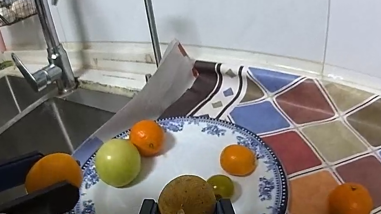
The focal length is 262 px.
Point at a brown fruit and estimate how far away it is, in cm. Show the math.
Pixel: (187, 205)
Edge pixels: (157, 206), (215, 206)
Apparent span = 215 - 157 = 58 px
Physical span ≈ 2.6 cm
Depth = focal length × physical span / apparent span = 262 × 2.6 / 58 = 11.7 cm
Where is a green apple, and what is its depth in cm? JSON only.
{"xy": [118, 162], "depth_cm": 25.3}
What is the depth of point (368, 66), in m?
0.29
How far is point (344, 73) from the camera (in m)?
0.32
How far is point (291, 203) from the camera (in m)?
0.23
